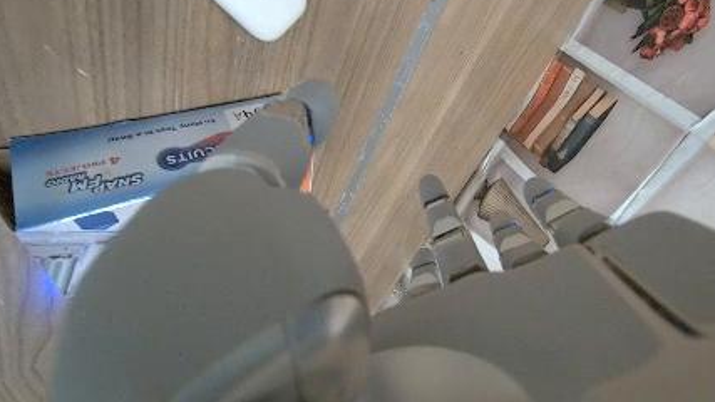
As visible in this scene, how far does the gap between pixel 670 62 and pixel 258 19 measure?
449 mm

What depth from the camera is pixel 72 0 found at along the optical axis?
0.676 feet

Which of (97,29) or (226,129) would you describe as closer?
(97,29)

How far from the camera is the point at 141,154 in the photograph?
0.808 ft

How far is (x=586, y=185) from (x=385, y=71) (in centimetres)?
32.6

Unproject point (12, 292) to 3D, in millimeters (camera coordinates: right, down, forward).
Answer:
(-252, 61, 323)

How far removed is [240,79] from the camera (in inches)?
11.07

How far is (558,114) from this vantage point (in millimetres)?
494

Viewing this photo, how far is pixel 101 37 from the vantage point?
22.4 centimetres

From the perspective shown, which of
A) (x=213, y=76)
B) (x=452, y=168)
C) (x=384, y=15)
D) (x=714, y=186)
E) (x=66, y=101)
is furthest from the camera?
(x=452, y=168)

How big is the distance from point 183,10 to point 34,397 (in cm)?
40.4

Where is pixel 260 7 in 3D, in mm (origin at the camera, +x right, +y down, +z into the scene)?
(-57, -107, 229)

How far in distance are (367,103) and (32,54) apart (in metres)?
0.23

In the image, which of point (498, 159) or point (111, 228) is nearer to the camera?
point (111, 228)

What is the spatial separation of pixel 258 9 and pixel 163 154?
10.1 centimetres

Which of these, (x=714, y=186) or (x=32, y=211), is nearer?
(x=32, y=211)

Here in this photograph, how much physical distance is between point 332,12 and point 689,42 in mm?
400

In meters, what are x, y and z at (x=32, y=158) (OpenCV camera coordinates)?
(-0.177, -0.023, 0.235)

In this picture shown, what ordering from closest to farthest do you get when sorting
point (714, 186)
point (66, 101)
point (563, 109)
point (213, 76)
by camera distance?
point (66, 101) → point (213, 76) → point (714, 186) → point (563, 109)

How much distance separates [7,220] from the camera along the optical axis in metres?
0.22

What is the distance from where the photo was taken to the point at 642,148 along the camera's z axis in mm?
411

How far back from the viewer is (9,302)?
1.077ft

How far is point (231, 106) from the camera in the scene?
285mm
